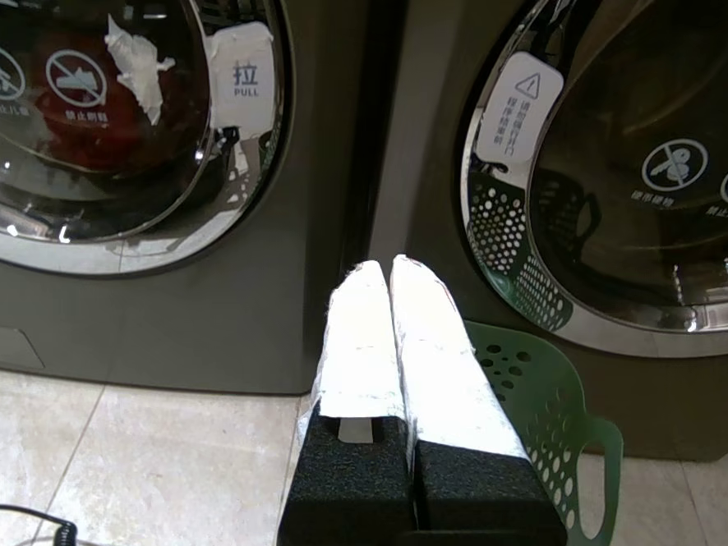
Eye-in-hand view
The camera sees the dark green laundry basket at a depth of 69.5 centimetres.
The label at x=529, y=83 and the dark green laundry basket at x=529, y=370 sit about 38.5 centimetres from each other.
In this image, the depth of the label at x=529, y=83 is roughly 44.1 centimetres.
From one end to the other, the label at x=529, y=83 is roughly 9.5 centimetres.
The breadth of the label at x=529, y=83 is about 5.2 centimetres.
